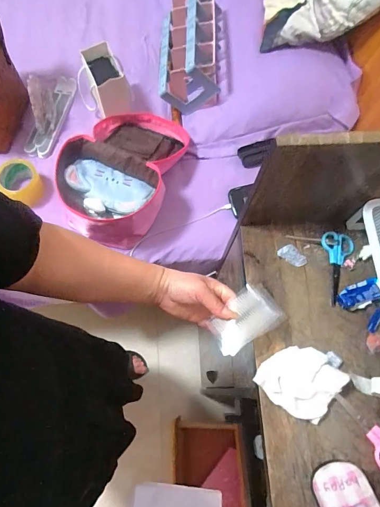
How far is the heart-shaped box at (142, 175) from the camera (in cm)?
76.2
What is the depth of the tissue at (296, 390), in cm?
43.9
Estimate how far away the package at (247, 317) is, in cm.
44.4
